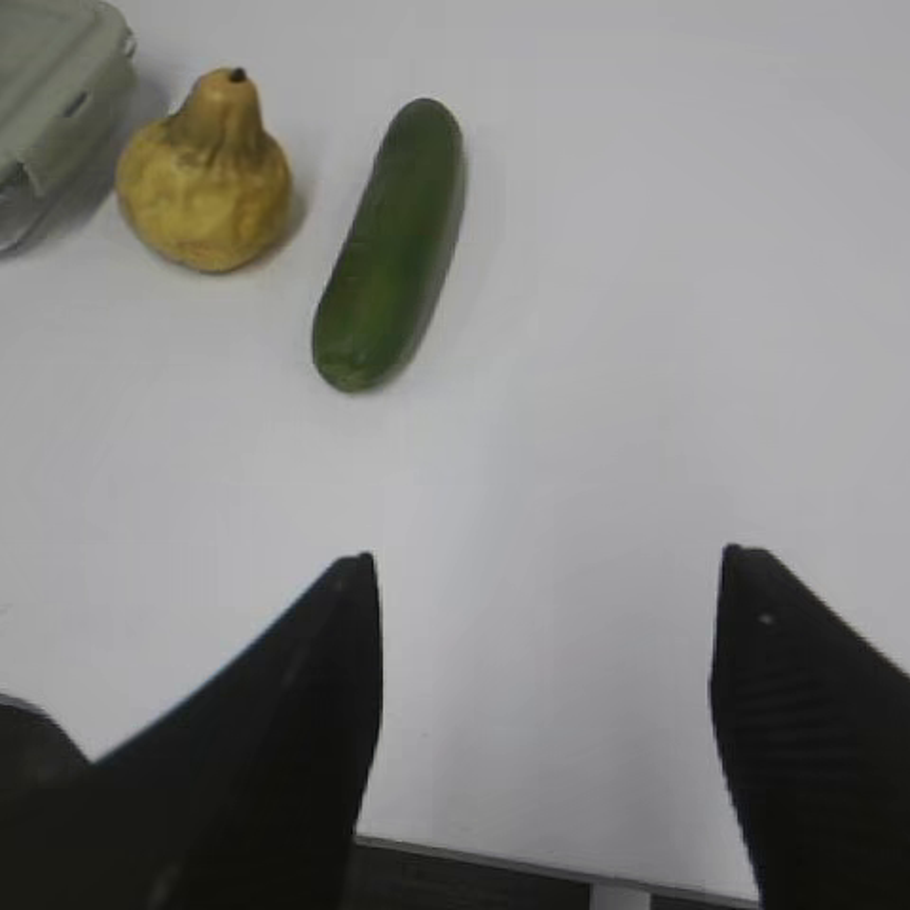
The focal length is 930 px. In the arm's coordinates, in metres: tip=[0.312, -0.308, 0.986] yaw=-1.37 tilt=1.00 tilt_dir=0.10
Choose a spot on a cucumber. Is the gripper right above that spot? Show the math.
Cucumber: pixel (387, 239)
Spot straight below the gripper: (439, 856)
Error right in the image: about -0.035 m
Error up in the image: about 0.238 m
Image right, in the arm's axes = (cos(yaw), sin(yaw)) = (cos(-1.37), sin(-1.37)) = (0.199, -0.980)
Image up, in the arm's axes = (-sin(yaw), cos(yaw)) = (0.980, 0.199)
Move = error right * image right + error up * image up = -0.035 * (0.199, -0.980) + 0.238 * (0.980, 0.199) = (0.226, 0.082) m
Goal = tip + move = (0.312, -0.308) + (0.226, 0.082) = (0.538, -0.226) m
Length of the move = sqrt(0.226^2 + 0.082^2) = 0.240 m
Lined up (within 0.02 m)? 0.240 >= 0.02, so no
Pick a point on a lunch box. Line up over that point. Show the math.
Lunch box: pixel (14, 114)
Spot straight below the gripper: (439, 856)
Error right in the image: about -0.191 m
Error up in the image: about 0.277 m
Image right, in the arm's axes = (cos(yaw), sin(yaw)) = (cos(-1.37), sin(-1.37)) = (0.199, -0.980)
Image up, in the arm's axes = (-sin(yaw), cos(yaw)) = (0.980, 0.199)
Move = error right * image right + error up * image up = -0.191 * (0.199, -0.980) + 0.277 * (0.980, 0.199) = (0.233, 0.242) m
Goal = tip + move = (0.312, -0.308) + (0.233, 0.242) = (0.545, -0.066) m
Length of the move = sqrt(0.233^2 + 0.242^2) = 0.336 m
Lined up to begin with (within 0.02 m)? 0.336 >= 0.02, so no
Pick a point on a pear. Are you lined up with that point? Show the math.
Pear: pixel (205, 175)
Spot straight below the gripper: (439, 856)
Error right in the image: about -0.110 m
Error up in the image: about 0.251 m
Image right, in the arm's axes = (cos(yaw), sin(yaw)) = (cos(-1.37), sin(-1.37)) = (0.199, -0.980)
Image up, in the arm's axes = (-sin(yaw), cos(yaw)) = (0.980, 0.199)
Move = error right * image right + error up * image up = -0.110 * (0.199, -0.980) + 0.251 * (0.980, 0.199) = (0.224, 0.158) m
Goal = tip + move = (0.312, -0.308) + (0.224, 0.158) = (0.536, -0.150) m
Length of the move = sqrt(0.224^2 + 0.158^2) = 0.274 m
Lined up (within 0.02 m)? 0.274 >= 0.02, so no
